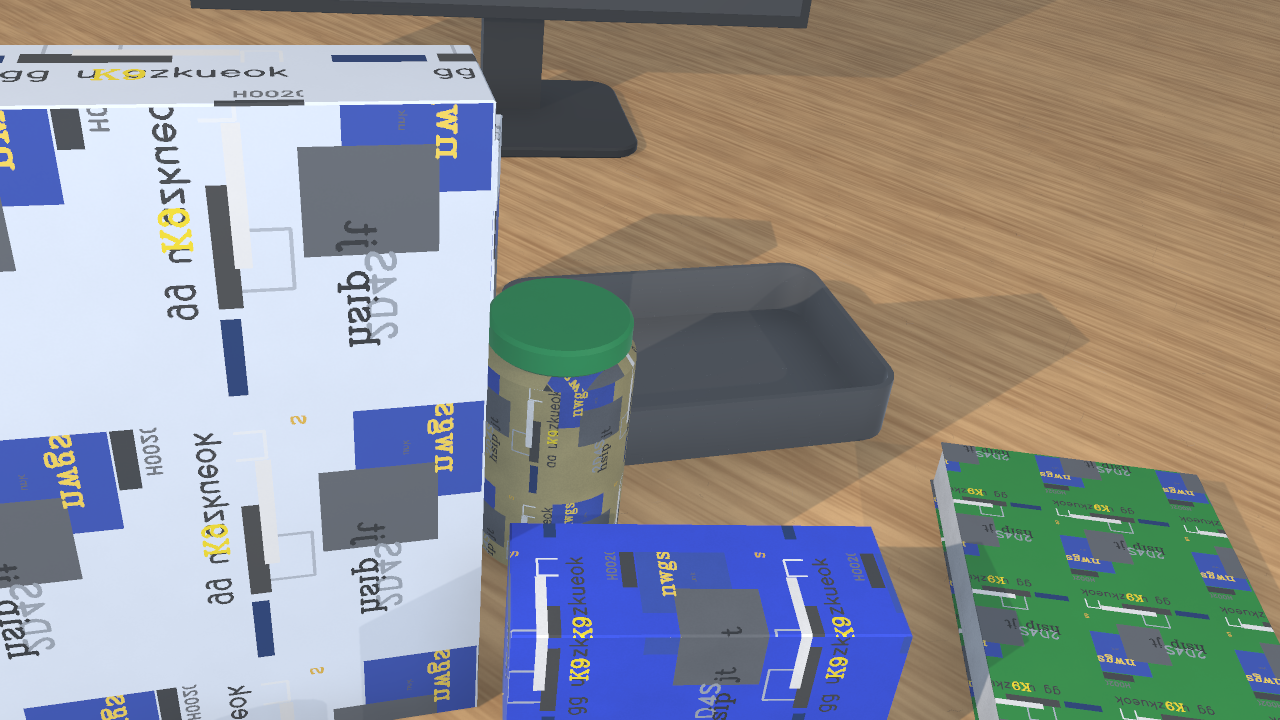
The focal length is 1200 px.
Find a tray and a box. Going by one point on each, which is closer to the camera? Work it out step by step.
Tray: at (743, 357), depth ≈ 82.5 cm
Box: at (699, 623), depth ≈ 48.3 cm
Compare the depths: 48.3 < 82.5
Answer: box
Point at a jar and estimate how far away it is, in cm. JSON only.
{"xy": [556, 407], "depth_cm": 56.7}
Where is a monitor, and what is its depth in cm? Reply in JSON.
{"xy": [518, 57], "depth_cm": 111.2}
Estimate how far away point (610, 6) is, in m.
1.091
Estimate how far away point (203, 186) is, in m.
0.384
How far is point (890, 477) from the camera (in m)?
0.734
